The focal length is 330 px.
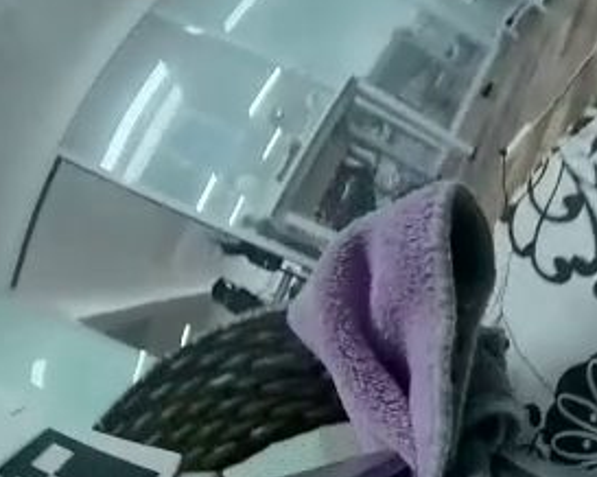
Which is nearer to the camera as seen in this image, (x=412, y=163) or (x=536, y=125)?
(x=536, y=125)

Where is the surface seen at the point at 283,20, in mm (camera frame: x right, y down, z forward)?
(-210, -1543, 2328)

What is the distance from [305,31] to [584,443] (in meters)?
2.725

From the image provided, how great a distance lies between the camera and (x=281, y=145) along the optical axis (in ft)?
7.579

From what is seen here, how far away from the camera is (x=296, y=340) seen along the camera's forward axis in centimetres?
18.0

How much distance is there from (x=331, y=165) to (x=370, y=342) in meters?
1.701

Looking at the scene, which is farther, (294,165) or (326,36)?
(326,36)

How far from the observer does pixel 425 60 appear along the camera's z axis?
7.431 feet

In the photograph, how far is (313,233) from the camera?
154.1 centimetres

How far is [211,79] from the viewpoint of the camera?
7.663 feet

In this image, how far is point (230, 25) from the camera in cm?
234.1

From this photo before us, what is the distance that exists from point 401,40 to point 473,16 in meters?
0.565

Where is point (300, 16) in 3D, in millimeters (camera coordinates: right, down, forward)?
(-93, -1593, 2322)

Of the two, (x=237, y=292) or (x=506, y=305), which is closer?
(x=506, y=305)

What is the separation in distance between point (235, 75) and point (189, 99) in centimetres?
33.8

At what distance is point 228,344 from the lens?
0.197 metres

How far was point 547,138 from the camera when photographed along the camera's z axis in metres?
0.873

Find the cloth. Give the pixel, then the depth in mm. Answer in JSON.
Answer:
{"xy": [399, 320], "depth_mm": 89}
